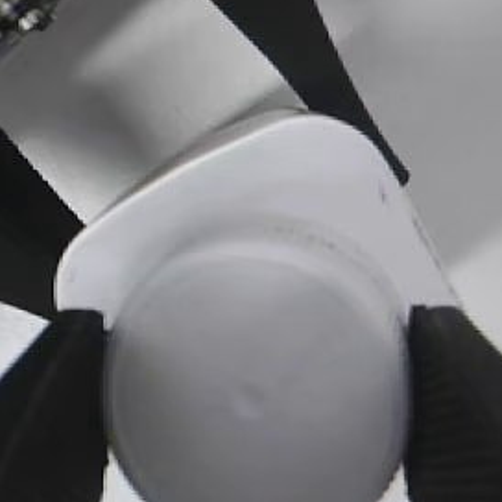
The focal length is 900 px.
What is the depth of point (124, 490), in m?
0.250
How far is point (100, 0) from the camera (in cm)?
23.7
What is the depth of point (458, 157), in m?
0.236
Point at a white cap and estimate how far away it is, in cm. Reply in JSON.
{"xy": [255, 397], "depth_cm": 10.5}
